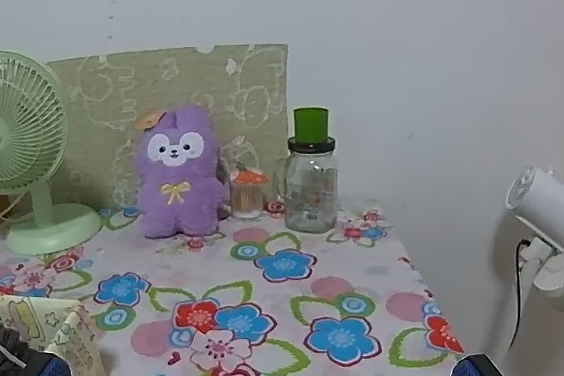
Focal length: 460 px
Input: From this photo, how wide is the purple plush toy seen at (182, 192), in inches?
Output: 4.7 inches
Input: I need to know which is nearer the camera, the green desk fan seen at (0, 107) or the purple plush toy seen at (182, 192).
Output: the green desk fan
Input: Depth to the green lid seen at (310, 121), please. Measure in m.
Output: 0.651 metres
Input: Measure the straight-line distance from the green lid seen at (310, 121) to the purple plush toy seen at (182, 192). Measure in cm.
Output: 22.0 centimetres
